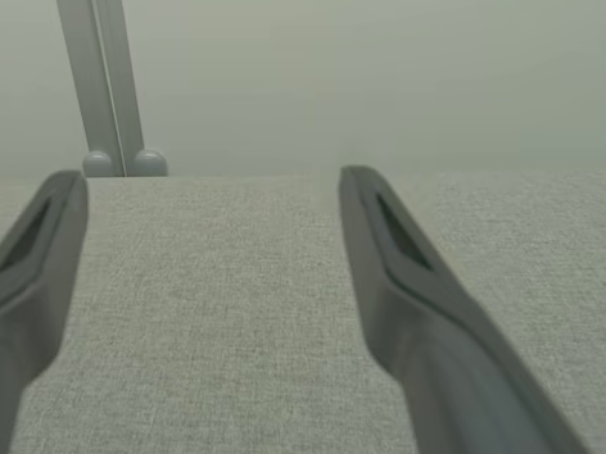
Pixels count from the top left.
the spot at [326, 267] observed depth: 13.9 in
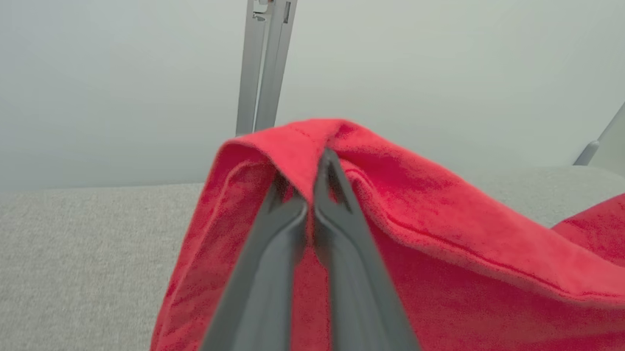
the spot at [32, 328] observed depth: 9.5 in
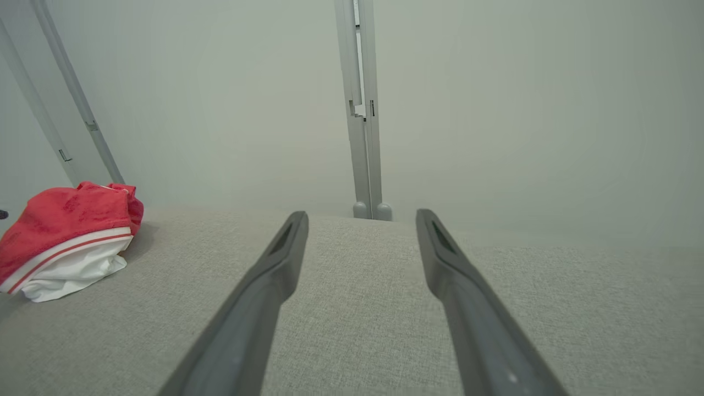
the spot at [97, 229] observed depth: 13.2 in
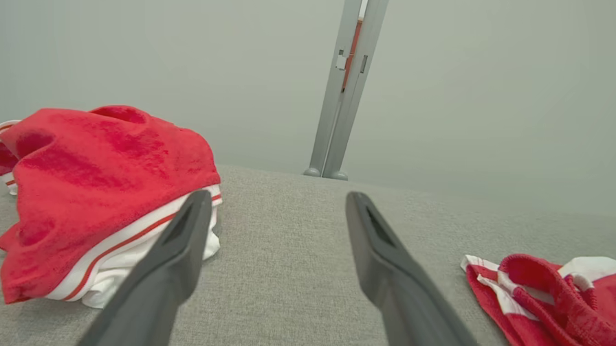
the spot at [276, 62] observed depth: 26.8 in
